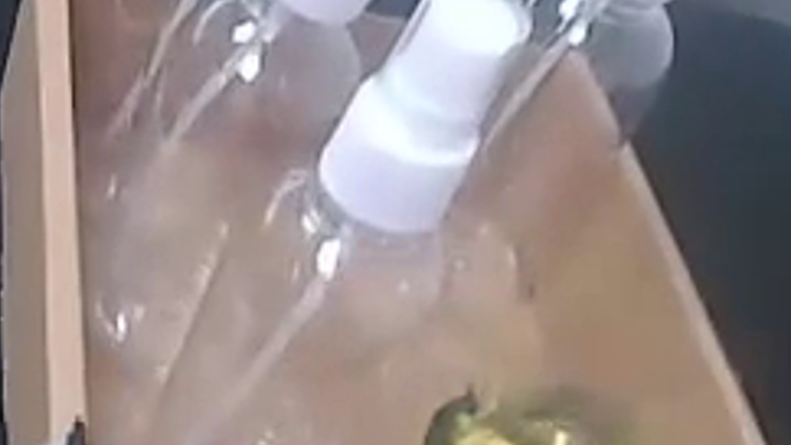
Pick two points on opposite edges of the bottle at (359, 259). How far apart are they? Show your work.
Actual size ≈ 3.6 cm
Endpoints: (266, 208), (435, 300)
Size in the image = √((435 − 266)² + (300 − 208)²) = 192 px
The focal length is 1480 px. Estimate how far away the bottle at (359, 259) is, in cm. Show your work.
Depth = focal length × actual size / size in the image = 1480 × 3.6 / 192 = 27.8 cm
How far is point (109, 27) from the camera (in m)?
0.374
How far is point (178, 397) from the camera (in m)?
0.312
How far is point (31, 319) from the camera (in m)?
0.312
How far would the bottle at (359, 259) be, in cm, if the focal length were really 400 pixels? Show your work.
Depth = focal length × actual size / size in the image = 400 × 3.6 / 192 = 7.5 cm
